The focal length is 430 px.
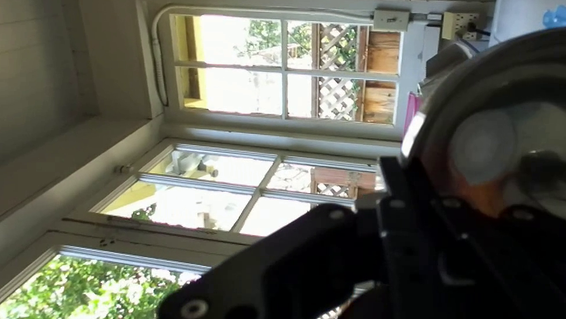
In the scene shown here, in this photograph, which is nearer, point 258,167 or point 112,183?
point 112,183

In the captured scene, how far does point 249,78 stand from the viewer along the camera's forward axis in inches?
65.65

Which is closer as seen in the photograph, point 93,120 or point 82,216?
point 82,216

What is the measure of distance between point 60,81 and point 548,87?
5.322 feet

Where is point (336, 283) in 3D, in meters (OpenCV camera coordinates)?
(0.016, 0.035, 0.123)

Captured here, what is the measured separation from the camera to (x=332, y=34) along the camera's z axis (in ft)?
8.672

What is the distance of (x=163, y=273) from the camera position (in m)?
1.069

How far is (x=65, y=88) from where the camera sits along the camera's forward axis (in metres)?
1.546

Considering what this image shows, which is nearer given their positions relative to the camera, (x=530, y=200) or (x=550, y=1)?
(x=530, y=200)

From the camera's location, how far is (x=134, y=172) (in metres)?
1.434

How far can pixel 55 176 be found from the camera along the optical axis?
4.022ft

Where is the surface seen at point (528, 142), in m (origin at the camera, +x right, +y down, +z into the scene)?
(0.112, -0.008, 0.186)

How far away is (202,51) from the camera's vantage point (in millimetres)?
1659

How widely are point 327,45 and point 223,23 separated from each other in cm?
121.5

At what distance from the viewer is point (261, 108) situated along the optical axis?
67.13 inches

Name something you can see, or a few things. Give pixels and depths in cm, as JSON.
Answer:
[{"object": "silver bowl", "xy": [543, 104], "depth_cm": 17.4}]

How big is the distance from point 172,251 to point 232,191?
341 millimetres

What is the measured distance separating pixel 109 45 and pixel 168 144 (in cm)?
39.7
